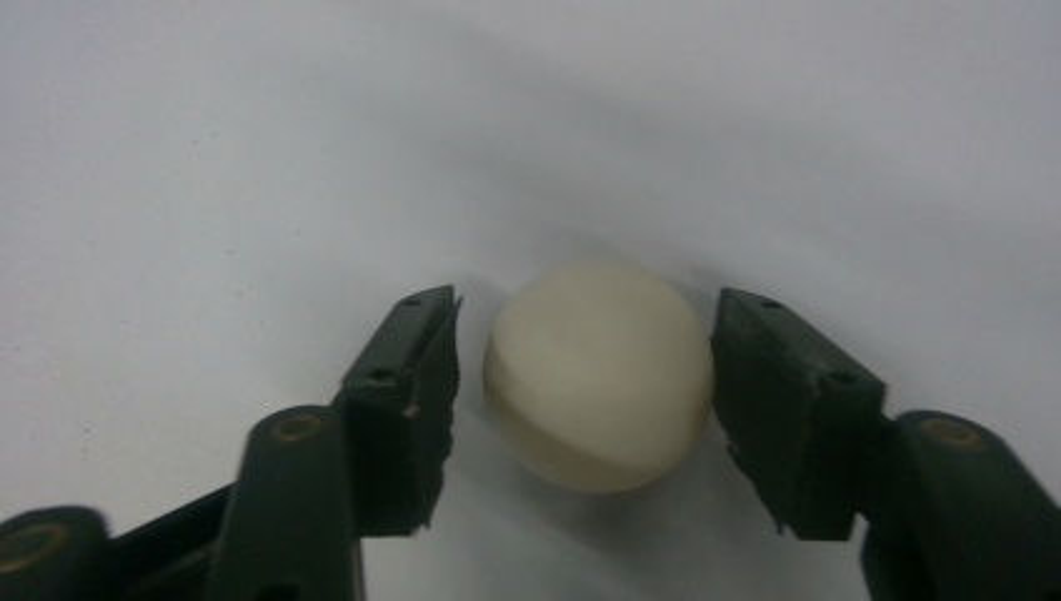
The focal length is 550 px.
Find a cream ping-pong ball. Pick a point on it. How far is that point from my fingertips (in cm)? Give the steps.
Where the fingertips would meet: at (572, 332), depth ≈ 11.2 cm
Cream ping-pong ball: at (599, 371), depth ≈ 8.9 cm
Forward = object depth − fingertip depth = 8.9 − 11.2 = -2.3 cm
Right of the fingertips ≈ 0.3 cm
Down from the fingertips ≈ 0.5 cm
Straight-line distance = √(forward² + right² + down²) = √((-2.3)² + 0.3² + 0.5²) = 2.4 cm
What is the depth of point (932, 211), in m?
0.123
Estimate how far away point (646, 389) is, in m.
0.086
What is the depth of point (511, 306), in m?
0.084
